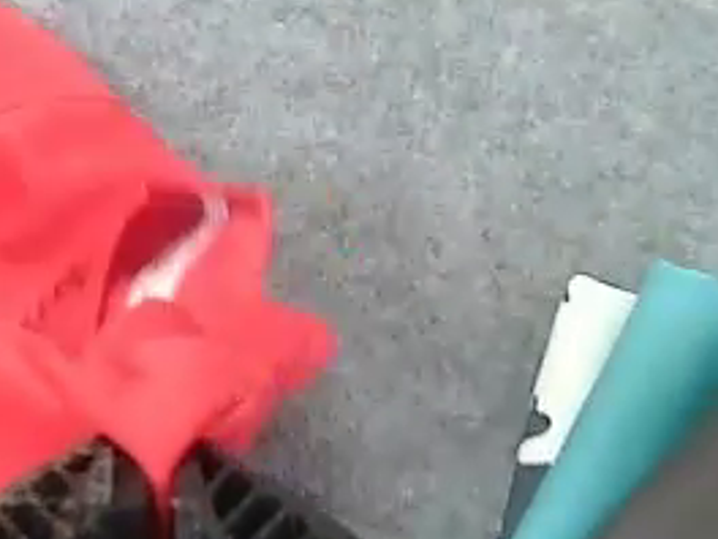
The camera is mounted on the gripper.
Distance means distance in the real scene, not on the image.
The direct distance between the spot at 490,387 and the spot at 357,357 works out to 3 centimeters.
Of the spot at 428,434 and the spot at 700,510, the one sitting further away is the spot at 428,434.
The camera sees the spot at 490,387 at a depth of 32 centimeters.
